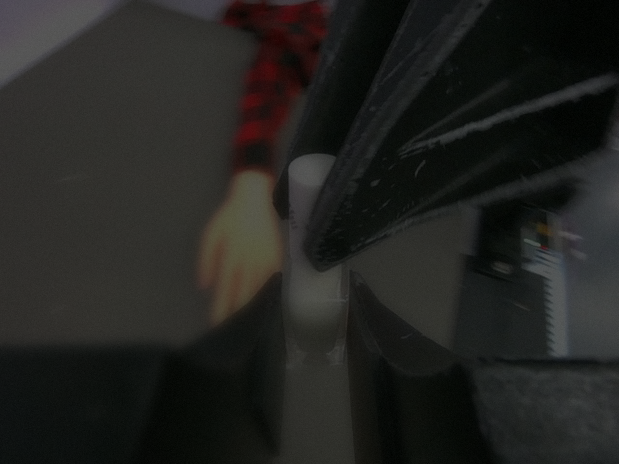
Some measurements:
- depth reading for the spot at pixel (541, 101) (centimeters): 8.5
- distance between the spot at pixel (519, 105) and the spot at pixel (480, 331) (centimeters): 39.7
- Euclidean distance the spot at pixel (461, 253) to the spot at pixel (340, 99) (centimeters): 44.1
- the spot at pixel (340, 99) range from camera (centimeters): 9.4
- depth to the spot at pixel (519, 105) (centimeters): 8.6
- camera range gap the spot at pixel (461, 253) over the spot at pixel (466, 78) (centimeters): 41.0
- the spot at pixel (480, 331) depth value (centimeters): 42.9
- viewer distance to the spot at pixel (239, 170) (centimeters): 46.4
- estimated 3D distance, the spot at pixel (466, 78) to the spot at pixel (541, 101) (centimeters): 2.0
